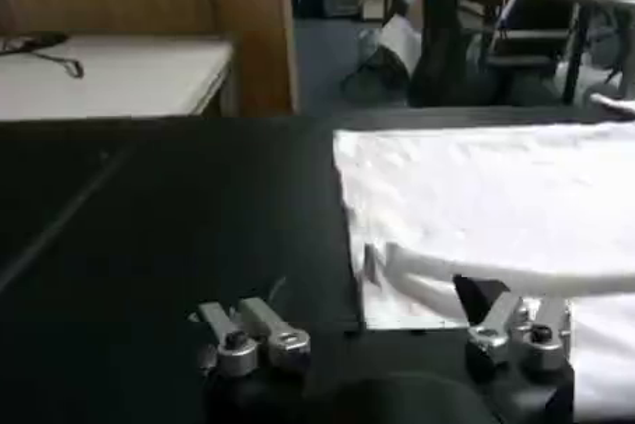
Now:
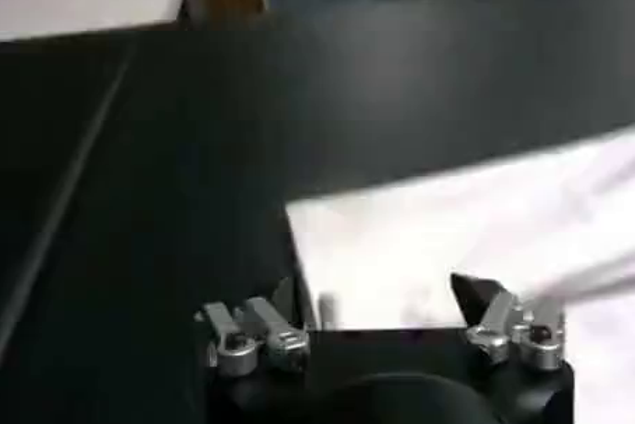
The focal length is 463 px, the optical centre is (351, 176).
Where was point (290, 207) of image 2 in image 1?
hidden
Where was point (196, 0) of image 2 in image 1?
[228, 102]
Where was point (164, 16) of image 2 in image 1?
[185, 109]
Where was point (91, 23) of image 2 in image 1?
[111, 110]
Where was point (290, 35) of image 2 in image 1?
[310, 137]
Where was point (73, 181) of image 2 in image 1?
[15, 278]
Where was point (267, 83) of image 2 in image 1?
[275, 184]
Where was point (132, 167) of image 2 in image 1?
[91, 267]
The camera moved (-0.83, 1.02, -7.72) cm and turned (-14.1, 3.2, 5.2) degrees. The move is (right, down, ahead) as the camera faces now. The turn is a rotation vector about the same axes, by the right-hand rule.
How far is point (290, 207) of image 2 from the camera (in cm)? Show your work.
Same point in image 1: hidden, so can't triangulate
Estimated depth ≈ 34.6 cm
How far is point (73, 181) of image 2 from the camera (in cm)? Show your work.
Same point in image 1: (15, 278)
Lens distortion: small
Without the rotation = (15, 278) rotated by (14.1, -3.2, -5.2) degrees = (-9, 196)
Shift in x = -9 - 73 = -82 px
Pixels from centre = -9 - 351 = -360 px
Depth = (focal length × move right - pixels from centre × move ahead) / shift = (463 × (-0.83) - (-360) × (-7.72)) / (-82) = (-384.29 - 2779.2) / (-82) = -3163.49 / (-82) = 38.6 cm
